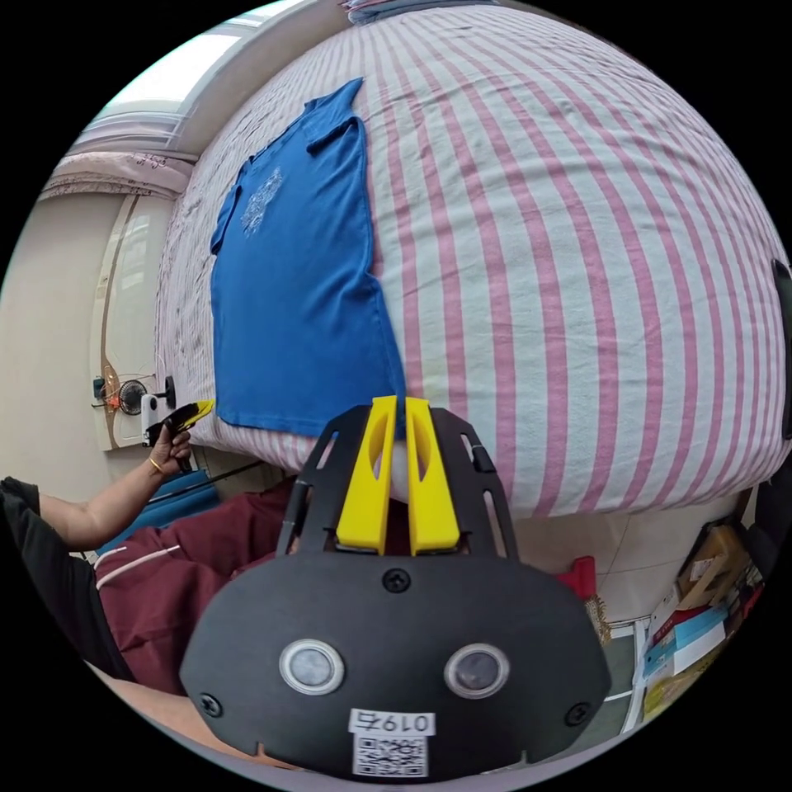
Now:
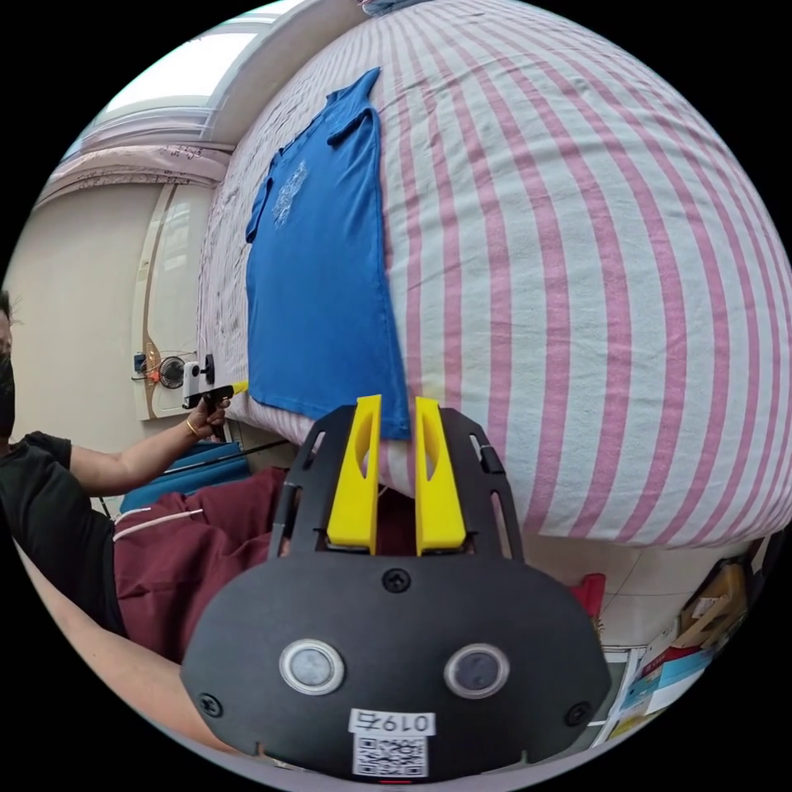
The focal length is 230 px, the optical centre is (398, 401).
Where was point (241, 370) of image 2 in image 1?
[206, 391]
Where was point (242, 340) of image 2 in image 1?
[207, 358]
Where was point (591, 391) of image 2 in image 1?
[587, 378]
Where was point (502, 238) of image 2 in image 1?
[497, 247]
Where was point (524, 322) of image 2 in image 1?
[523, 322]
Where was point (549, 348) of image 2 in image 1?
[548, 344]
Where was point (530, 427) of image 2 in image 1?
[536, 417]
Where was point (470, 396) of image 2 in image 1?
[476, 394]
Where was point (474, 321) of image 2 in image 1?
[475, 323]
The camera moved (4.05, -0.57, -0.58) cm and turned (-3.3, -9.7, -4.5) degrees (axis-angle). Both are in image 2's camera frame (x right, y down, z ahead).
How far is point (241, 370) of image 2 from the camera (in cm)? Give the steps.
Match in image 1: (206, 391)
Lens distortion: too large to triangulate
Depth by eye: about 70.1 cm
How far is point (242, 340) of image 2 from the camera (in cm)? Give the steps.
Match in image 1: (207, 358)
Lens distortion: too large to triangulate
Depth by eye: about 67.6 cm
